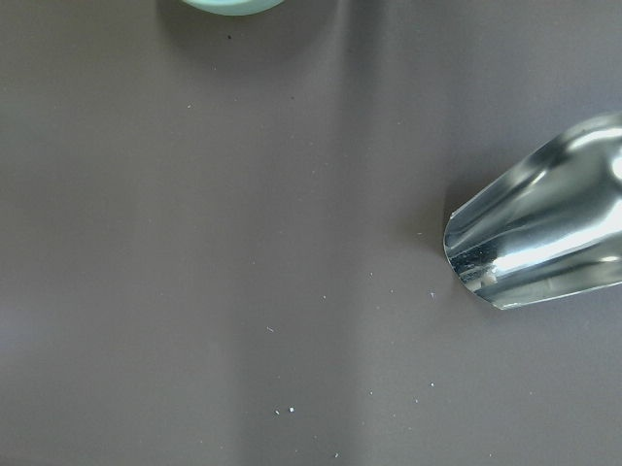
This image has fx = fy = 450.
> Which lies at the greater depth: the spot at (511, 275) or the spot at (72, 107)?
spot at (72, 107)
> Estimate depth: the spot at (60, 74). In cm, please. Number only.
34.7
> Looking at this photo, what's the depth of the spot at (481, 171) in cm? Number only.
30.5
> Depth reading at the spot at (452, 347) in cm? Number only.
31.0
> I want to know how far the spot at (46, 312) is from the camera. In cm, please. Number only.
35.4
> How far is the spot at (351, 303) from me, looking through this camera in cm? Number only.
31.9
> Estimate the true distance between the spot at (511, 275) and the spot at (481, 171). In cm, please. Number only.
7.2
